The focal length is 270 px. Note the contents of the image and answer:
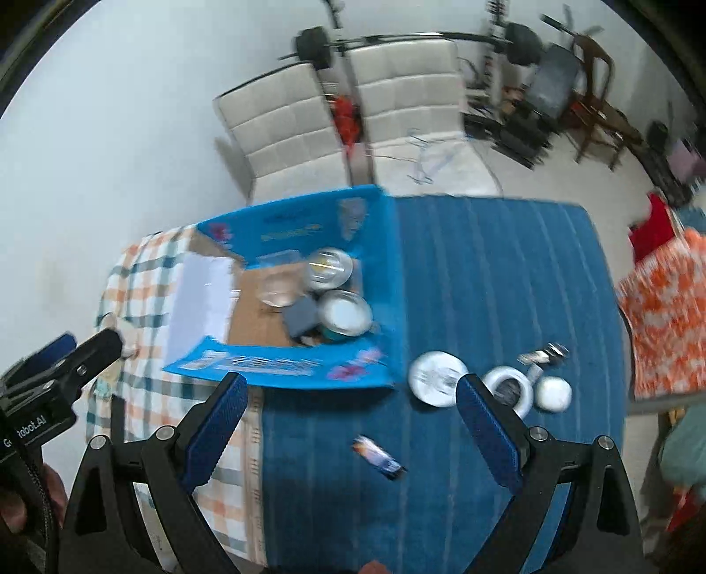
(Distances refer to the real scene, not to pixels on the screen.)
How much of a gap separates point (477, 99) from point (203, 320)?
209.7 cm

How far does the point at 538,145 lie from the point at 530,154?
0.274 feet

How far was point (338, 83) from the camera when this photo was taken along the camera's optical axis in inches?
53.51

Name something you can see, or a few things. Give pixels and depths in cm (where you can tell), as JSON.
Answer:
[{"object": "white lid", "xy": [435, 381], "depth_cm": 31.9}, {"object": "small dark packet", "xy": [378, 457], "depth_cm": 32.2}, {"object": "blue box", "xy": [283, 369]}]

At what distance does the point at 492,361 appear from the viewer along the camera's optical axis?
33.6 centimetres

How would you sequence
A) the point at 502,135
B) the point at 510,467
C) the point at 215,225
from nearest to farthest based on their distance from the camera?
1. the point at 510,467
2. the point at 215,225
3. the point at 502,135

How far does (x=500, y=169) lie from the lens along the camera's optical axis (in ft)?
4.07

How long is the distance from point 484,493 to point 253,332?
429 mm

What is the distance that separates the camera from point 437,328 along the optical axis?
1.210 feet

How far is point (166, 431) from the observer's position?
69 millimetres

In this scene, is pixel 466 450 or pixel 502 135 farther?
pixel 502 135

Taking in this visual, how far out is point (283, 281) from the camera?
0.43m

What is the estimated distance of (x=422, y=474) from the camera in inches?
12.02

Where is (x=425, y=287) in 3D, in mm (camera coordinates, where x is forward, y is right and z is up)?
(392, 110, 19)

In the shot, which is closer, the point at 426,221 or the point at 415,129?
the point at 426,221

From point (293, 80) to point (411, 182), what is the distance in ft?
1.78

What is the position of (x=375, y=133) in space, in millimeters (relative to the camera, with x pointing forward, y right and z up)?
(862, 89, 613)

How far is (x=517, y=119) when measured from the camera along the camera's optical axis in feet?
3.46
